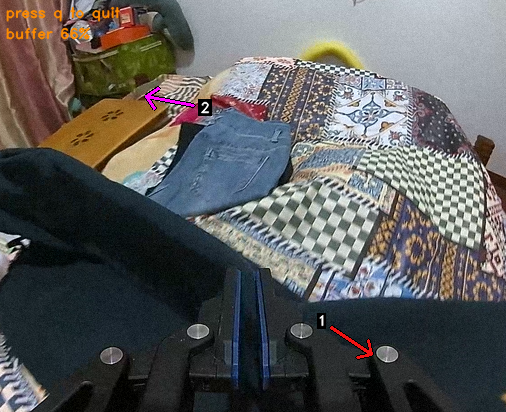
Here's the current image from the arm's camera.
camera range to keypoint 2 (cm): 91.2
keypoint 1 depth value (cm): 6.5
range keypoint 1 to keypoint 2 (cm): 104.7
